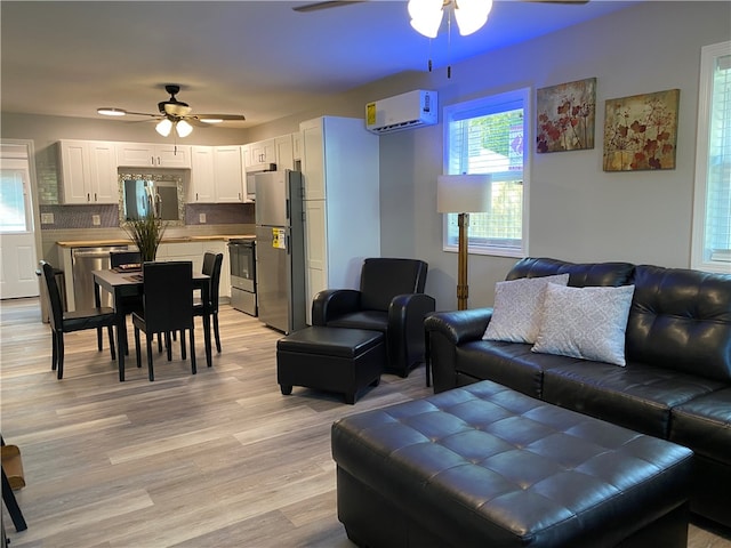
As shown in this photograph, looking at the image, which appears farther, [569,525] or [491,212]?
[491,212]

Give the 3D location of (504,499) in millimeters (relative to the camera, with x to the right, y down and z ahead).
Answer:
(394, 640, 1531)

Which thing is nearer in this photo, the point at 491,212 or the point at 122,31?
the point at 122,31

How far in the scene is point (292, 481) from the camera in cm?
263

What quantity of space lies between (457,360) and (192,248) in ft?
15.7

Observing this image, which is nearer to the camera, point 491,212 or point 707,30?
point 707,30

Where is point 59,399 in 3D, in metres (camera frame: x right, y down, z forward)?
(-2.15, 0.88, 3.80)

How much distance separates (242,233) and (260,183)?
2.59 m

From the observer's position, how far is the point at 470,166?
457cm

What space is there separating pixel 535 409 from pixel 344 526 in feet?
3.04

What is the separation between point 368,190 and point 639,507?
4119 millimetres

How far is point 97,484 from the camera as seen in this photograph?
8.62 ft

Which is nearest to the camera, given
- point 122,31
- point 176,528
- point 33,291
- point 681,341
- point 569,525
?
point 569,525

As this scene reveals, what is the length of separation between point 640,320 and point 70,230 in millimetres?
6814

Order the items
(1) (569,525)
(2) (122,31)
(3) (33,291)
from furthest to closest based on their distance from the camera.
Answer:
(3) (33,291)
(2) (122,31)
(1) (569,525)

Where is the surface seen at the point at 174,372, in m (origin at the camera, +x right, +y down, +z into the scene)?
(-1.56, 0.81, 4.41)

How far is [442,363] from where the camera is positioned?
11.2 ft

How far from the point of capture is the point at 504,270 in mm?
4207

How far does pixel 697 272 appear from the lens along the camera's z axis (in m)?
2.84

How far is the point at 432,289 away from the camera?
16.3 feet

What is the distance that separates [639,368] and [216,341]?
3500mm

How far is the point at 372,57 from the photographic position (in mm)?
4359

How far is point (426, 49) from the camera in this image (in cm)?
413
